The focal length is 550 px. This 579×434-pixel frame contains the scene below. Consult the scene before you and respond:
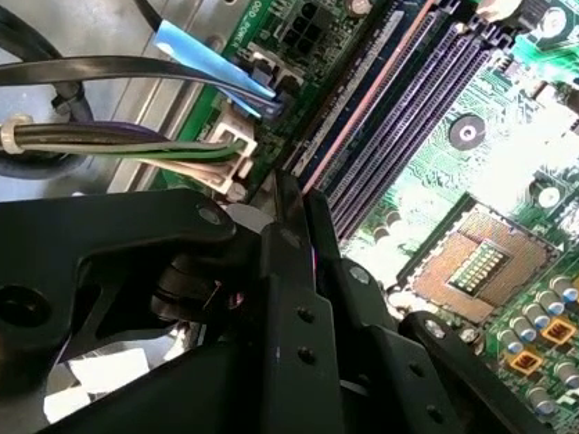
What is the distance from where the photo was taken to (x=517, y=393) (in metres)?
0.24

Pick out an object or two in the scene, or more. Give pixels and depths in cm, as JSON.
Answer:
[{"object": "glossy green motherboard", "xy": [478, 169], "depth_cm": 18.7}]

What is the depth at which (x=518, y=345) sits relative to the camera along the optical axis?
21.6 cm

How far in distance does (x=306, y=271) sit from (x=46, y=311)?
57 millimetres

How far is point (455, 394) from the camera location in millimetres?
103

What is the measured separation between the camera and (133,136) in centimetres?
12.5

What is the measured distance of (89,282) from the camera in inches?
3.44

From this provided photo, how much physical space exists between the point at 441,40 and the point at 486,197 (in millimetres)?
60

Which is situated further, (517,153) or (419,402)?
(517,153)

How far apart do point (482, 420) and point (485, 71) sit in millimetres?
112

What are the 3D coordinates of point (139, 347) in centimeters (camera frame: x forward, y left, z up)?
(18.6, 5.2, -4.5)

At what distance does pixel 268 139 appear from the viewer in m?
0.17

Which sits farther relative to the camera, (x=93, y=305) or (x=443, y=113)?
(x=443, y=113)

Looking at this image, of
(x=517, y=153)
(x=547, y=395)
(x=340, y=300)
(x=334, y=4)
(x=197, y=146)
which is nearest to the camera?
(x=340, y=300)

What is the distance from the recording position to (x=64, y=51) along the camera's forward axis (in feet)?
0.57

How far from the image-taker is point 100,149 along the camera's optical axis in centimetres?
12.1

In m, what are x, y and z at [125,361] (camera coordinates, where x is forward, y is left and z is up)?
(0.183, 0.056, -0.049)

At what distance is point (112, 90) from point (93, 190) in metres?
0.04
